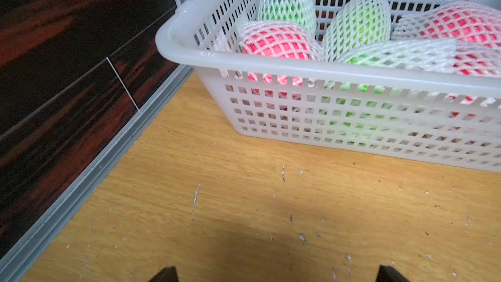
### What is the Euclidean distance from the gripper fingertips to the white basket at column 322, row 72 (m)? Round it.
about 0.11 m

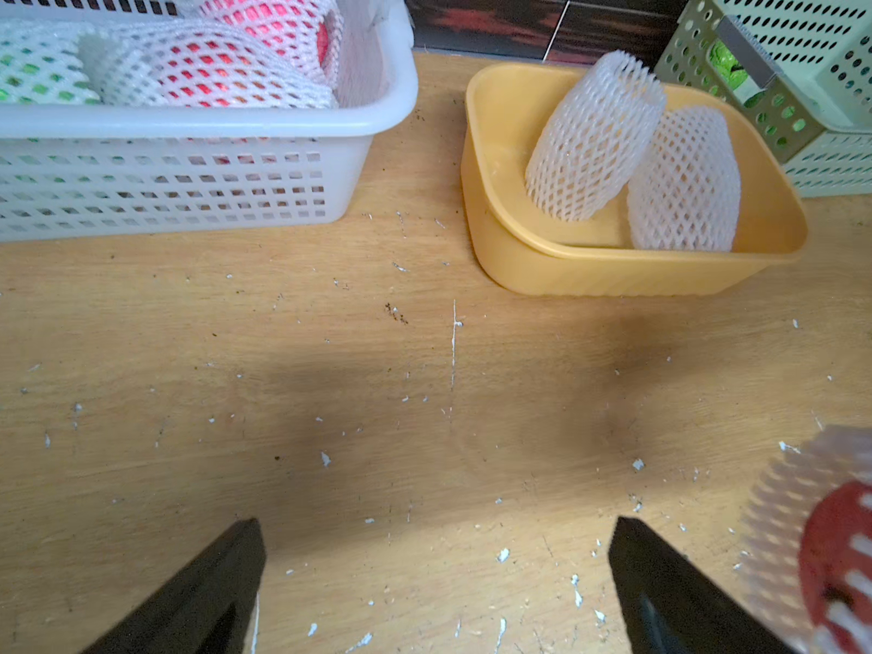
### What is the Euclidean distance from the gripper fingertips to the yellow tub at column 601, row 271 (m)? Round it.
about 0.19 m

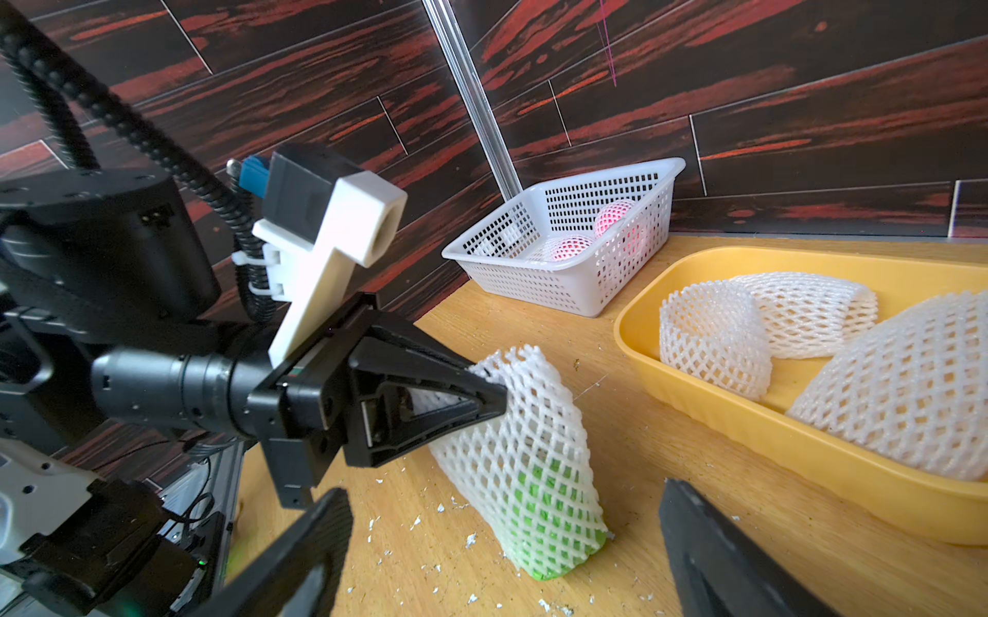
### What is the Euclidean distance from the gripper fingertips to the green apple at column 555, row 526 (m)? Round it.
about 0.13 m

